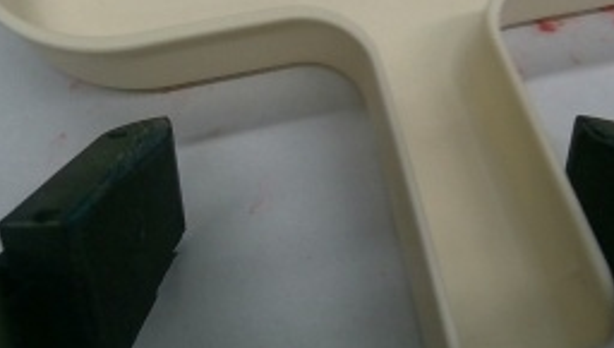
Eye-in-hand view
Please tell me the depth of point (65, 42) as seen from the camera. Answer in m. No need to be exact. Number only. 0.10
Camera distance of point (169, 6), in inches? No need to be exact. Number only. 5
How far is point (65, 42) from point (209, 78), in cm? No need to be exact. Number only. 3
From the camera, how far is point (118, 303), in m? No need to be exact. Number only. 0.07
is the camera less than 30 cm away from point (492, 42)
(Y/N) Y.
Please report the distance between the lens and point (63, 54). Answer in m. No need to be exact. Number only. 0.11
